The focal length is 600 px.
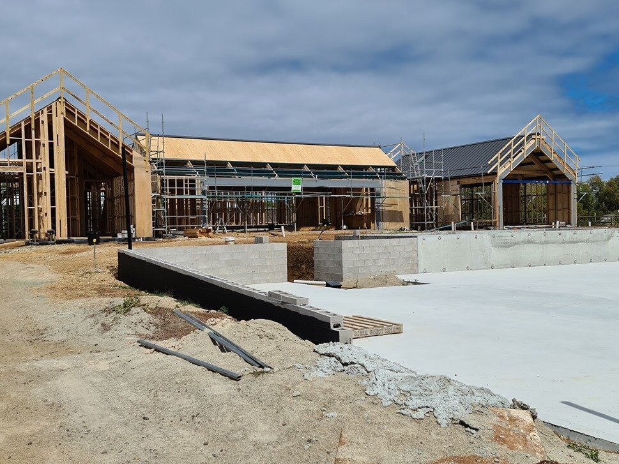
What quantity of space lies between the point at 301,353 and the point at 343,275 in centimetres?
1125

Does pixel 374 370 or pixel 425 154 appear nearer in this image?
pixel 374 370

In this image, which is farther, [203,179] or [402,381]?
[203,179]

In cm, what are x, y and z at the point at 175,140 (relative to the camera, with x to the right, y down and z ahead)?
(-695, -476, 3105)

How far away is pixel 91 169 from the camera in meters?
29.8

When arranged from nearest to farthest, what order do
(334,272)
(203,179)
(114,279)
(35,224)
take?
(114,279) → (334,272) → (35,224) → (203,179)

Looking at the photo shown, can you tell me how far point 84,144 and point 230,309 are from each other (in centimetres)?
1916

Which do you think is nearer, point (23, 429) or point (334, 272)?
point (23, 429)

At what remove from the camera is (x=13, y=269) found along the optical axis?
15.7 metres

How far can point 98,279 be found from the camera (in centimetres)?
1414

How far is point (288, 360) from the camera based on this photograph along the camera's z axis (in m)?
6.52

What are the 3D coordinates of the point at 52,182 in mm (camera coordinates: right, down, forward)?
(-10697, -2073, 24761)

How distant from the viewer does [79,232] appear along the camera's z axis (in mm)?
28261

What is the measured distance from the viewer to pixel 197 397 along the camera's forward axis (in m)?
5.70

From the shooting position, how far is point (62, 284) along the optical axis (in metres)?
13.2

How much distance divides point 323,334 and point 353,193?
26.6 m

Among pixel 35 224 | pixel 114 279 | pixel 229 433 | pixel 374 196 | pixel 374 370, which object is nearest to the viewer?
pixel 229 433

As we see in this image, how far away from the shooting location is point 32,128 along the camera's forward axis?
23.1 meters

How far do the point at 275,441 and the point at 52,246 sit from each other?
18.8 m

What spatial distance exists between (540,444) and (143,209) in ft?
73.8

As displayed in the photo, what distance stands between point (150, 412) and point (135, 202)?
2046cm

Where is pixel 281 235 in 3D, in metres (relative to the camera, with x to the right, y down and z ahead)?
(-1.27, 0.17, 27.01)

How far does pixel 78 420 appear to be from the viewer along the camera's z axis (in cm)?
528
